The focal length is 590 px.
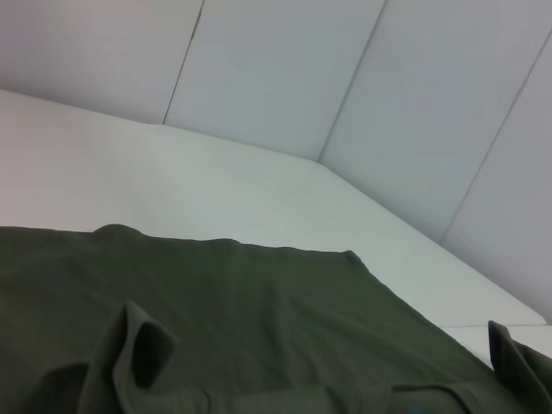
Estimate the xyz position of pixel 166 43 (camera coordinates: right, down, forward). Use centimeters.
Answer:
(-18.2, -27.3, 98.9)

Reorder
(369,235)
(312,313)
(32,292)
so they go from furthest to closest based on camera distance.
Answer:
1. (369,235)
2. (312,313)
3. (32,292)

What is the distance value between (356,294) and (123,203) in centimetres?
27.6

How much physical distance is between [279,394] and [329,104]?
2.991 feet

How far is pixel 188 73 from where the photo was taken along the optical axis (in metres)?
1.037

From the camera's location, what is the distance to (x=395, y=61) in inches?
46.92

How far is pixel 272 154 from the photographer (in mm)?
1191

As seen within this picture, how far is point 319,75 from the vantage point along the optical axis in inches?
47.44

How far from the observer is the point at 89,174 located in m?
0.696

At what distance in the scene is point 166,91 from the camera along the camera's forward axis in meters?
1.029

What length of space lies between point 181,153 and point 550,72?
614 millimetres

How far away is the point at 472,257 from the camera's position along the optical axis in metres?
1.044

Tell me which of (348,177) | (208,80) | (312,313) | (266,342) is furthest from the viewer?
(348,177)

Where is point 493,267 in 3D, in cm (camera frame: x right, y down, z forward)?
(36.8, 10.3, 101.4)

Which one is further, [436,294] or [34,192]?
[436,294]

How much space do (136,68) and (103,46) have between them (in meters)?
0.066

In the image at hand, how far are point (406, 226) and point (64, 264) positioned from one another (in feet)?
2.376

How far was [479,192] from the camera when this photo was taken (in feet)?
3.439

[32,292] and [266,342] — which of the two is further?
[266,342]

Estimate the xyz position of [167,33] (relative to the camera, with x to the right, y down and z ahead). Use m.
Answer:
(-0.179, -0.288, 0.984)

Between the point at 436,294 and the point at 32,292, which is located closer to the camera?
the point at 32,292

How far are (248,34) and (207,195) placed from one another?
0.410m

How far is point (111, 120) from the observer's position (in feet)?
3.086
